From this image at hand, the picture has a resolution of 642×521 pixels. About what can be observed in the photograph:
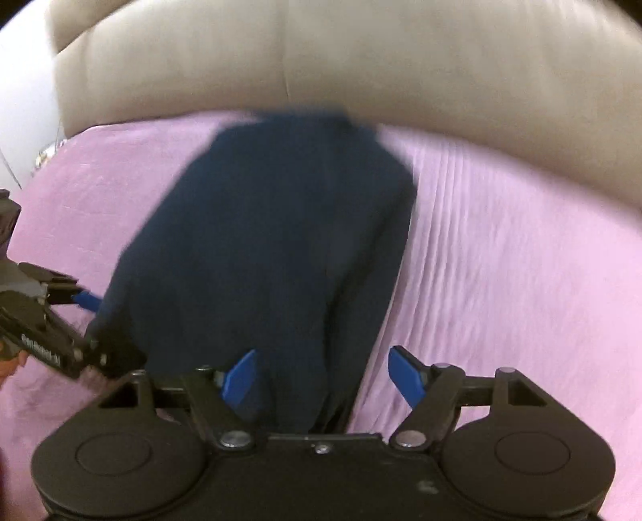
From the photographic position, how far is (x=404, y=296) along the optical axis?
0.842 ft

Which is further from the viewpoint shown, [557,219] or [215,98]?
[215,98]

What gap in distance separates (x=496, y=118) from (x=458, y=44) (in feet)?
0.414

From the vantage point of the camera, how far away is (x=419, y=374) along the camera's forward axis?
3.75 inches

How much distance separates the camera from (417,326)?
0.239m

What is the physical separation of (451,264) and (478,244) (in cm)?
5.0

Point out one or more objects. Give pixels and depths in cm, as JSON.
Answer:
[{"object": "beige padded headboard", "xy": [361, 72], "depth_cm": 38.2}]

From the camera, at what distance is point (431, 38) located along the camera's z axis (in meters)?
0.306

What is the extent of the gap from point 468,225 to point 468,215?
0.021 metres

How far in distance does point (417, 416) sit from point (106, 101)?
93.6 centimetres

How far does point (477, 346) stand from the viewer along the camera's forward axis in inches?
8.69

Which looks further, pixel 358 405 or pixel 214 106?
pixel 214 106

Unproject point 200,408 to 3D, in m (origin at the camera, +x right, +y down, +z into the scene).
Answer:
(-0.032, 0.033, 0.066)

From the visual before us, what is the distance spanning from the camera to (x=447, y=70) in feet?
1.088

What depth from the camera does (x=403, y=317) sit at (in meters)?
0.246

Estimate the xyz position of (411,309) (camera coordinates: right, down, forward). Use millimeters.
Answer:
(73, 26, 248)

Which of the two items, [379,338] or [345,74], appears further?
[345,74]

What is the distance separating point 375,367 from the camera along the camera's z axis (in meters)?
0.226
